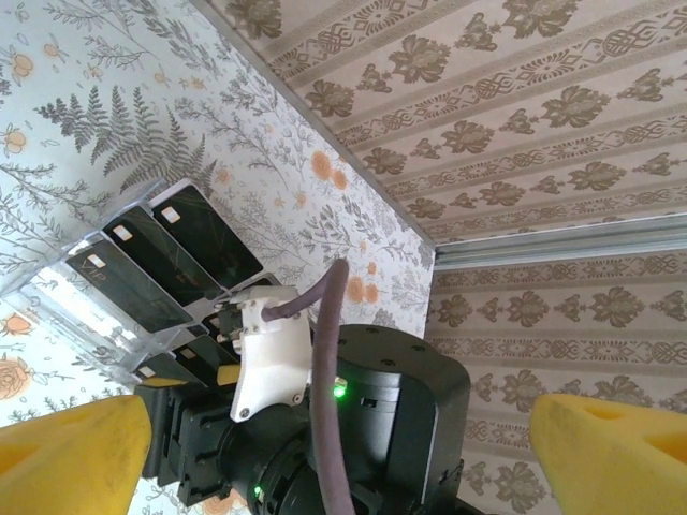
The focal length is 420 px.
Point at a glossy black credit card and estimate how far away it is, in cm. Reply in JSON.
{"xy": [101, 263], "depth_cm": 29.3}
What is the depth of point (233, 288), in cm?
32.5
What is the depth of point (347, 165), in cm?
62.1
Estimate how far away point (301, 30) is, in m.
0.48
